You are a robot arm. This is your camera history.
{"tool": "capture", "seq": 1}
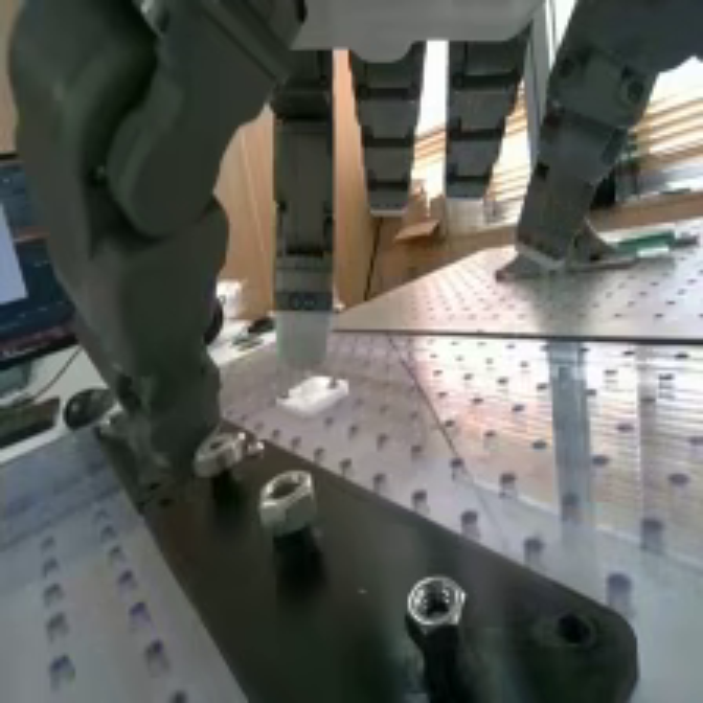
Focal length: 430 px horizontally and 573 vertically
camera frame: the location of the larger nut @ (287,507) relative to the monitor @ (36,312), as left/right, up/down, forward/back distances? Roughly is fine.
65 cm to the right, 10 cm down and 75 cm back

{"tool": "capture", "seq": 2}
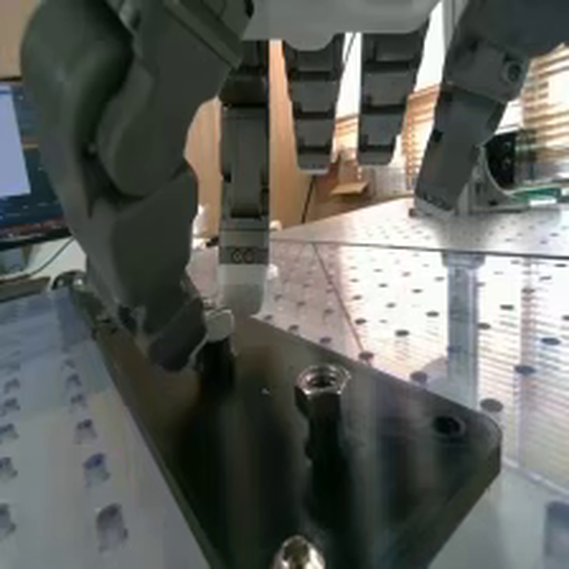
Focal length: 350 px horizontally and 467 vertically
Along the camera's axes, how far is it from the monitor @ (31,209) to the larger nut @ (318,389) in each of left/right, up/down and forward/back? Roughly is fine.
67 cm to the right, 16 cm down and 81 cm back

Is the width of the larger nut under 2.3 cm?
Yes

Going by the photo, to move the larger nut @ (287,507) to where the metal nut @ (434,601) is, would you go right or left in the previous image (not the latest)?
Right

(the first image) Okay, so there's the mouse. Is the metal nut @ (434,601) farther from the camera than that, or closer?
Closer

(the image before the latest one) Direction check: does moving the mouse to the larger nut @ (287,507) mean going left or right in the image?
Right

